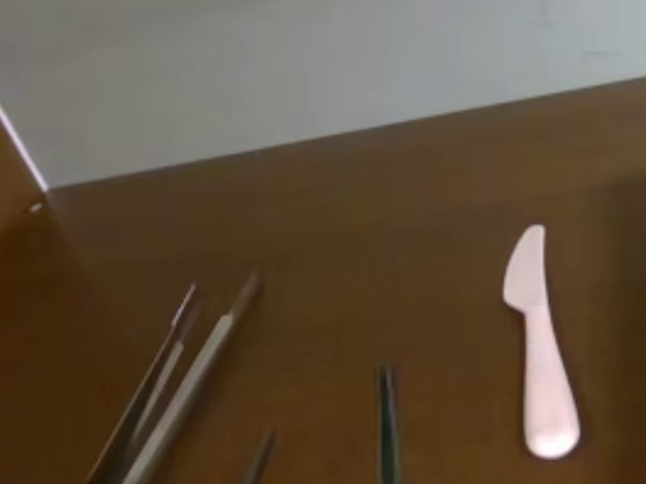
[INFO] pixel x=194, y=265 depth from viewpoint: 54.6 centimeters
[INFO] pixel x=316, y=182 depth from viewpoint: 58.7 centimeters
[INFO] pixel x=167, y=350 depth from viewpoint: 46.8 centimeters
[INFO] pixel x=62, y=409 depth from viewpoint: 45.8 centimeters
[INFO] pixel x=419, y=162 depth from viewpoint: 55.4 centimeters
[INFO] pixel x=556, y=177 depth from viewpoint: 47.1 centimeters
